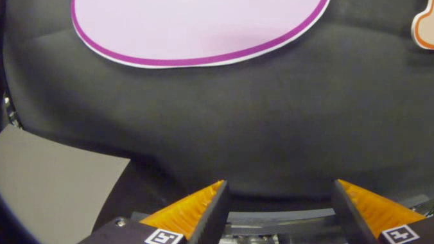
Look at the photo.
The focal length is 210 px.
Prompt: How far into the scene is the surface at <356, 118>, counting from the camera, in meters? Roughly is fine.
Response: ~0.18 meters.

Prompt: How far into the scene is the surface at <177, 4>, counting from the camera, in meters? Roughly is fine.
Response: ~0.14 meters.

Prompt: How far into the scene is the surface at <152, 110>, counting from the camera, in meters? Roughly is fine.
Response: ~0.19 meters.

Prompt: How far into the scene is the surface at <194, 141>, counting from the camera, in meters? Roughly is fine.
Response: ~0.21 meters.

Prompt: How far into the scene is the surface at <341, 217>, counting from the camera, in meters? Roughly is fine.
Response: ~0.10 meters.

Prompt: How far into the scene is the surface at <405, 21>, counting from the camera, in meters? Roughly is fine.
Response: ~0.12 meters.

